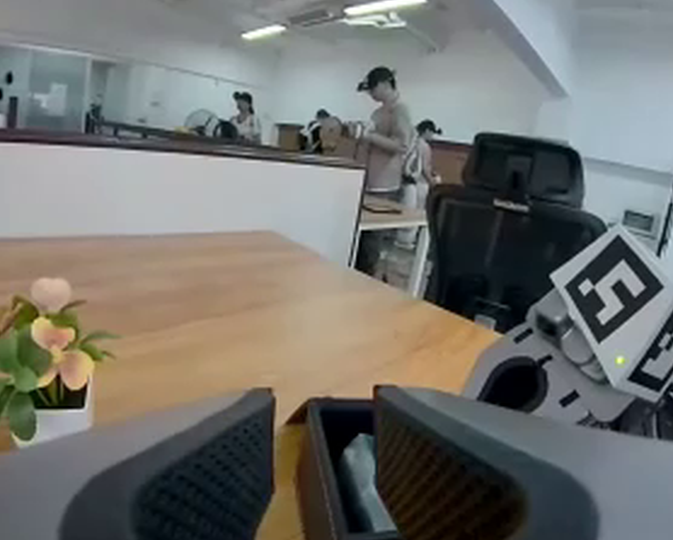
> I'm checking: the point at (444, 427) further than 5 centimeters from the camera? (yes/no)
Yes
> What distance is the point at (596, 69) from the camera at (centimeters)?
It's about 319.4 centimeters away.
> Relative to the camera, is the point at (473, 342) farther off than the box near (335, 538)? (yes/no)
Yes
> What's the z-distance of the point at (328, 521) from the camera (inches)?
About 8.0 inches.
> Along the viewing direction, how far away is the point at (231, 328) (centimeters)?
Approximately 55.5 centimeters.
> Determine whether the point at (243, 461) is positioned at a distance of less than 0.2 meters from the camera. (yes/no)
Yes
